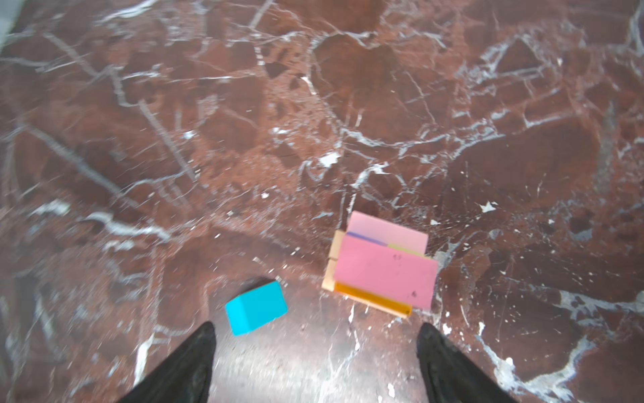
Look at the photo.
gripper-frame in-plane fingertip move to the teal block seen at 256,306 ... Left by 50 mm, then down by 82 mm
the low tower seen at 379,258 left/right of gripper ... Right
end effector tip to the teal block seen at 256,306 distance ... 126 mm
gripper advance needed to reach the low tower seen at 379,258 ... 55 mm
